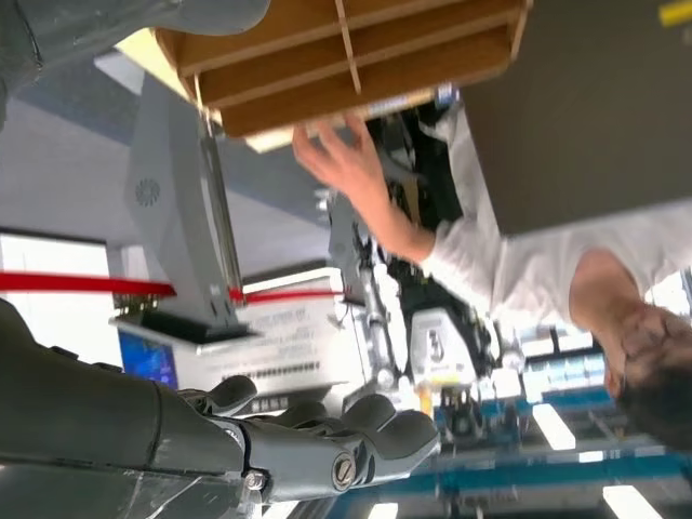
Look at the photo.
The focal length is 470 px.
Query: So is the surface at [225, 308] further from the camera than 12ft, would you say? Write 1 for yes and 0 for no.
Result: 0
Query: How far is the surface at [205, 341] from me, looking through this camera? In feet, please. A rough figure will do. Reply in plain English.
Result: Maybe 5ft.
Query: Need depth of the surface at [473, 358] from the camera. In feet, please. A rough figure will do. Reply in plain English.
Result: It's 7ft away.
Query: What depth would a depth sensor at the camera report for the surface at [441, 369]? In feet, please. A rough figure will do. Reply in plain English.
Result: Depth: 7ft.
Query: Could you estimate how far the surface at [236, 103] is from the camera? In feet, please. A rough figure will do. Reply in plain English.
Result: Its depth is about 1ft.
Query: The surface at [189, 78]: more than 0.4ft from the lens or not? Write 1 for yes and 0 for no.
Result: 1
